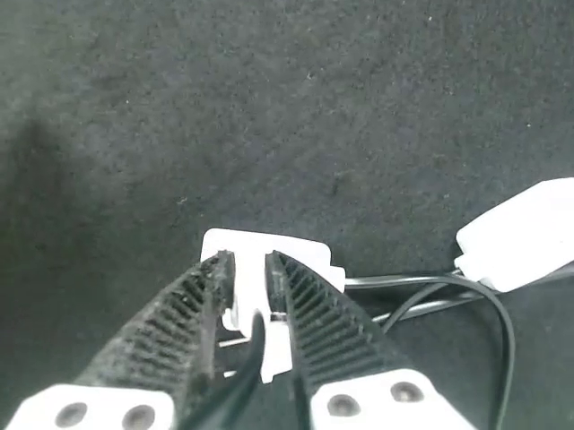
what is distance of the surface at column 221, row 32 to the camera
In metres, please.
0.169 m.
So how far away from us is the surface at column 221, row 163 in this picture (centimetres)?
16.9 cm.
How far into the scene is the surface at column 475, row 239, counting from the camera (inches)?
6.5 in.
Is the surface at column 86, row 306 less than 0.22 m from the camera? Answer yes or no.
Yes.
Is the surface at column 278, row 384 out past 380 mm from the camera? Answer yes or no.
No.
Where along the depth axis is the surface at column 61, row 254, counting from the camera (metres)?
0.164 m.
